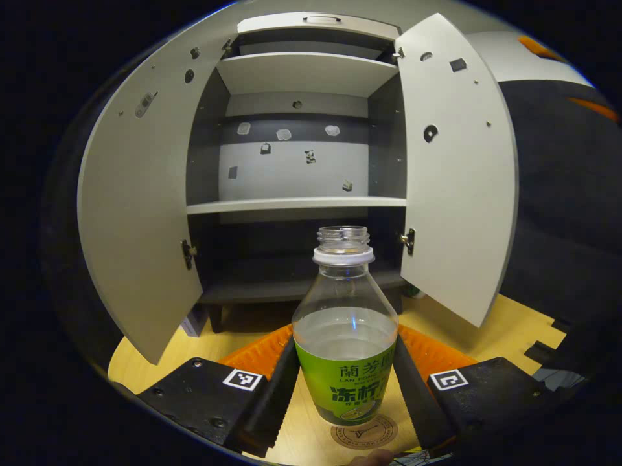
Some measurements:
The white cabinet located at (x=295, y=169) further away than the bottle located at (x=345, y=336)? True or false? True.
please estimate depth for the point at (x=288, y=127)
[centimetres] 58.6 centimetres.
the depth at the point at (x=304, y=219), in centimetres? 64.1 centimetres.
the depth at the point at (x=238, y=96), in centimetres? 53.2 centimetres.
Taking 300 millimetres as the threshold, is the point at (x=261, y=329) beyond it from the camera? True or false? True.
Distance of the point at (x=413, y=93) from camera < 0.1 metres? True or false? False.
